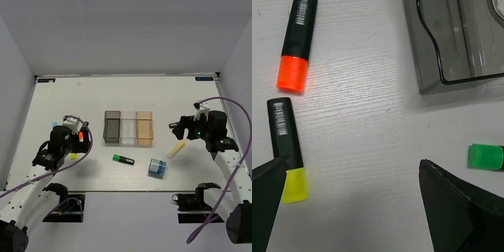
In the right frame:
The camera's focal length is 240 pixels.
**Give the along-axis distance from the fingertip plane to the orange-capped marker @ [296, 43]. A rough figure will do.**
14 cm

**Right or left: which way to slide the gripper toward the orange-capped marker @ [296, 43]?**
left

